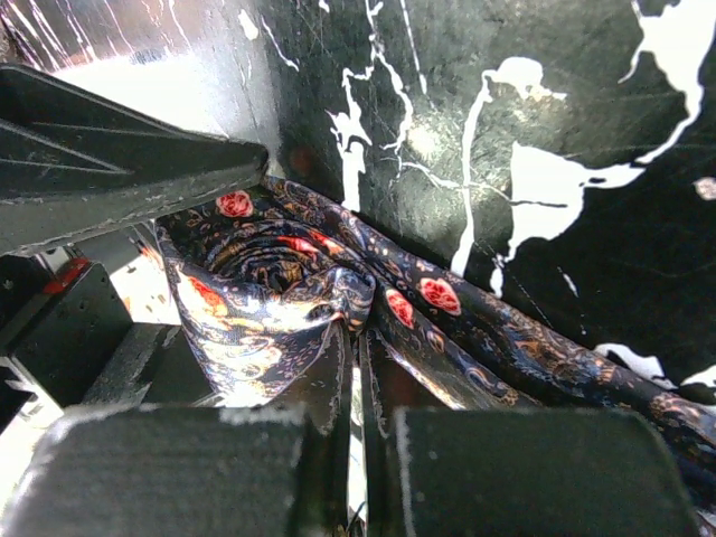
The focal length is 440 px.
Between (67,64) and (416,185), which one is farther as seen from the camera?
(67,64)

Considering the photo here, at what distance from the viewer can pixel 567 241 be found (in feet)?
0.244

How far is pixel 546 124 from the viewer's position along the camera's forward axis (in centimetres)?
6.4

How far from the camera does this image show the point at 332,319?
0.121 metres

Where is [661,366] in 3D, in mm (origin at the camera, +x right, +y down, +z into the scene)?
(52, 16, 76)

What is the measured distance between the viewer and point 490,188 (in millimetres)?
80

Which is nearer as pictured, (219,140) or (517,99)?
(517,99)

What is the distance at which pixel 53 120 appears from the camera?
0.418 ft

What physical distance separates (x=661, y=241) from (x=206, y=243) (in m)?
0.124

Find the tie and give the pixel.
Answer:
(273, 284)

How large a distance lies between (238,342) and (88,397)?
0.300 feet

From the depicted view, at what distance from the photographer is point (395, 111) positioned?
8.5 cm

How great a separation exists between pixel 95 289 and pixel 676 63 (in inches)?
7.75

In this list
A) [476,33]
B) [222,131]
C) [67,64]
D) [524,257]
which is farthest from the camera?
[67,64]

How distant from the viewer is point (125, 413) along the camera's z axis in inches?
1.32

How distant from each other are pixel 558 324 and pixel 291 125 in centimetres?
8.3

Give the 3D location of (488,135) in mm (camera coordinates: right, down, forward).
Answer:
(21, -23, 73)

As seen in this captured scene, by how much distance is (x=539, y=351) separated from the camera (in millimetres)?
92
